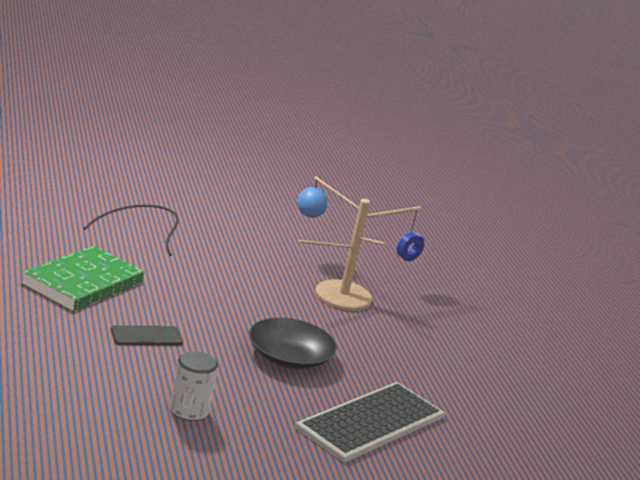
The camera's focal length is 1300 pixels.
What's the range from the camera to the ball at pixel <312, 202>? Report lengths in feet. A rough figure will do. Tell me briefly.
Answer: Approximately 10 feet.
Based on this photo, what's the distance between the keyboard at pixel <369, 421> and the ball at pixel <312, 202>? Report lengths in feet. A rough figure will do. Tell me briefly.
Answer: Just about 2 feet.
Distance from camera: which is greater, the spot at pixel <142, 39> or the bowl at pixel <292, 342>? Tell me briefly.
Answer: The spot at pixel <142, 39>, by depth.
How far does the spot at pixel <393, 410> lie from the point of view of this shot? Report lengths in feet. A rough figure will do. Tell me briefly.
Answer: It's 8 feet away.
